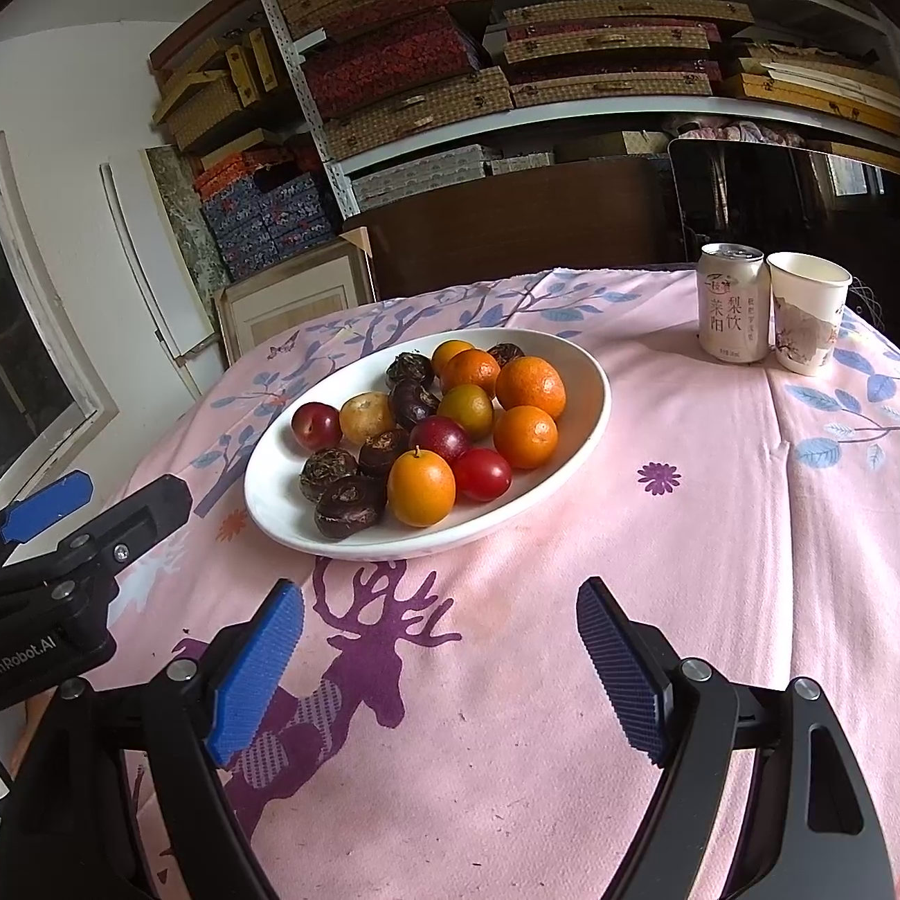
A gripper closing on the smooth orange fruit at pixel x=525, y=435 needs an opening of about 3.6 centimetres.
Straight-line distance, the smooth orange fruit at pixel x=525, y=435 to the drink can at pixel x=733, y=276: 21.0 centimetres.
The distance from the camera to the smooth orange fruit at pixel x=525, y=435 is 23.0 centimetres.
